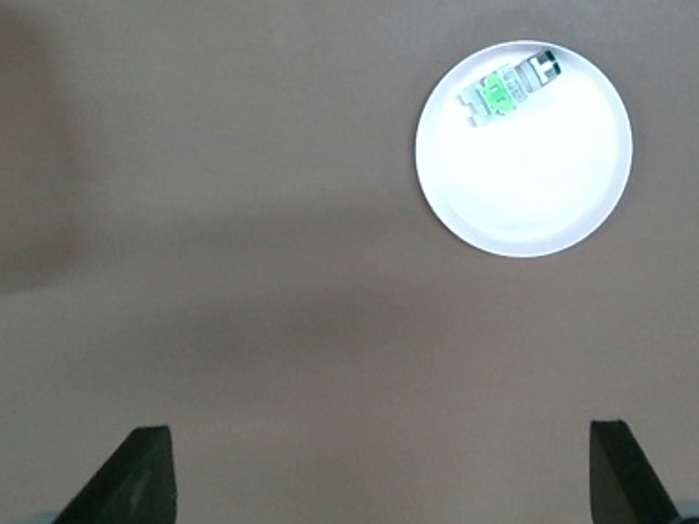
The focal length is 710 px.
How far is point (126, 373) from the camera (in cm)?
64.9
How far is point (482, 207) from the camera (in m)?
0.63
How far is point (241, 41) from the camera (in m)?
0.61
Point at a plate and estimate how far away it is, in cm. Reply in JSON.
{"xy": [524, 185], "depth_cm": 62.4}
